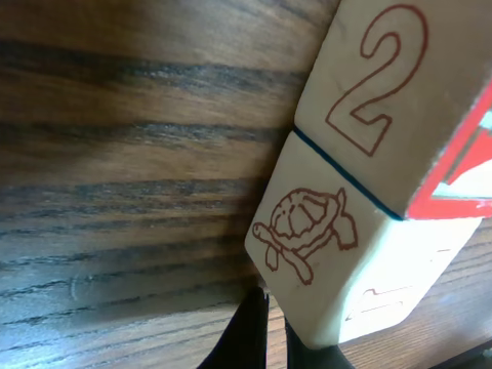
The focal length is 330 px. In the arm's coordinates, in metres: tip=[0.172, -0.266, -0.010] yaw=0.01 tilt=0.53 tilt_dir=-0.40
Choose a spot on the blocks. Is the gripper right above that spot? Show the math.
Blocks: at (364, 93)
Where the gripper would land: (264, 294)
Error right in the picture: about 0.011 m
Error up in the picture: about 0.065 m
Picture right, in the arm's axes = (cos(yaw), sin(yaw)) = (cos(0.01), sin(0.01)) = (1.000, 0.010)
Picture up, in the arm's axes = (-sin(yaw), cos(yaw)) = (-0.010, 1.000)
Move = error right * picture right + error up * picture up = 0.011 * (1.000, 0.010) + 0.065 * (-0.010, 1.000) = (0.010, 0.065) m
Goal = tip + move = (0.172, -0.266) + (0.010, 0.065) = (0.182, -0.201) m
Distance to move = sqrt(0.010^2 + 0.065^2) = 0.066 m
Lined up (within 0.02 m)? 0.066 >= 0.02, so no
